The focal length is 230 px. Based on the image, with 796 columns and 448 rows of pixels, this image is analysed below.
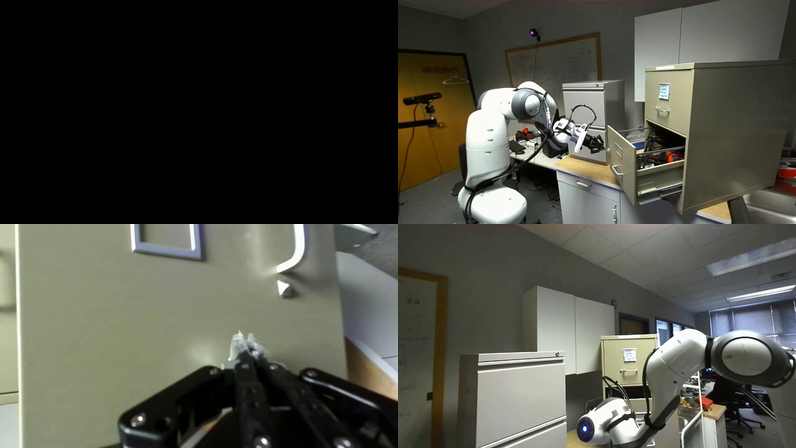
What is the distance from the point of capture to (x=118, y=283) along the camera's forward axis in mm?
207

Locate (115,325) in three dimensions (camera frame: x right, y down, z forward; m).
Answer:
(-0.075, -0.011, 0.203)

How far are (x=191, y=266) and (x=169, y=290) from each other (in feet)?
0.12

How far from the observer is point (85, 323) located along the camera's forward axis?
195 mm

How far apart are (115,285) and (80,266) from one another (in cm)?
3.2

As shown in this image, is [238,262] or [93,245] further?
[238,262]

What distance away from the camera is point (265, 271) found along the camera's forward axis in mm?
261

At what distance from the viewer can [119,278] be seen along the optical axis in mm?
207

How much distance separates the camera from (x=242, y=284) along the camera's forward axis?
25.0 centimetres

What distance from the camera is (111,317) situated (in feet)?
0.66

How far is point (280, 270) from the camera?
0.26 meters

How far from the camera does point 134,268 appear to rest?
0.697 ft

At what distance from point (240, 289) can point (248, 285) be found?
0.01 metres

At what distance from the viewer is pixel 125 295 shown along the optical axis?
20.8 centimetres

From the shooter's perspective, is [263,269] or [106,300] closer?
[106,300]

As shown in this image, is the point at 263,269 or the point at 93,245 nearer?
the point at 93,245

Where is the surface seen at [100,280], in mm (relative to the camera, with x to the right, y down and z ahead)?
(-88, -50, 202)

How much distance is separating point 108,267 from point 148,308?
5.0 cm

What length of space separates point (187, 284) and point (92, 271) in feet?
0.29

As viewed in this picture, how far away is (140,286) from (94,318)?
0.166 ft

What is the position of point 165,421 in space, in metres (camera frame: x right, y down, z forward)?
(-0.014, 0.033, 0.088)
